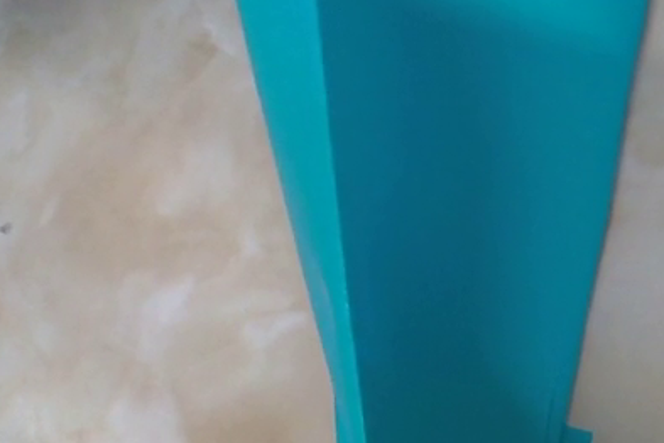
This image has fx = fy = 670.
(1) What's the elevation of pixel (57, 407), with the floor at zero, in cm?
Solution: 0.0 cm.
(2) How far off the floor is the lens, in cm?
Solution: 10.2 cm.
